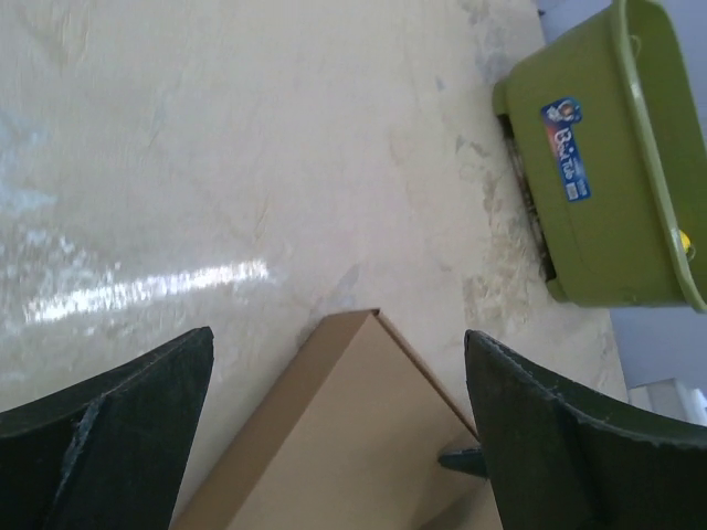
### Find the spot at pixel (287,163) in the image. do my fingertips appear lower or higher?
lower

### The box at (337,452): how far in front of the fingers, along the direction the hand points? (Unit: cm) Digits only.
1.2

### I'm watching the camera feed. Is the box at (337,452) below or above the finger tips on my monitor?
below

